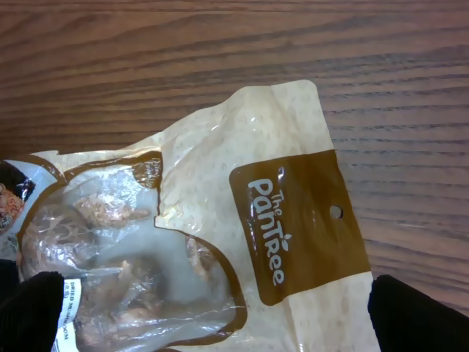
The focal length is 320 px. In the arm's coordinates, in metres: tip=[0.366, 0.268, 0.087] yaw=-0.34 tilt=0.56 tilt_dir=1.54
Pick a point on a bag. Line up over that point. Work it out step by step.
Bag: at (194, 227)
Where the gripper would land: (243, 256)
Offset right in the image ≈ -0.025 m
Offset up in the image ≈ 0.014 m
Image right, in the arm's axes = (cos(yaw), sin(yaw)) = (cos(-0.34), sin(-0.34)) = (0.943, -0.333)
Image up, in the arm's axes = (-sin(yaw), cos(yaw)) = (0.333, 0.943)
Move = offset right × image right + offset up × image up = -0.025 × (0.943, -0.333) + 0.014 × (0.333, 0.943) = (-0.019, 0.022) m
Goal = tip + move = (0.366, 0.268) + (-0.019, 0.022) = (0.347, 0.290) m
Distance to move = √((-0.019)² + 0.022²) = 0.029 m
Lined up before moving (within 0.02 m)? 0.029 ≥ 0.02, so no
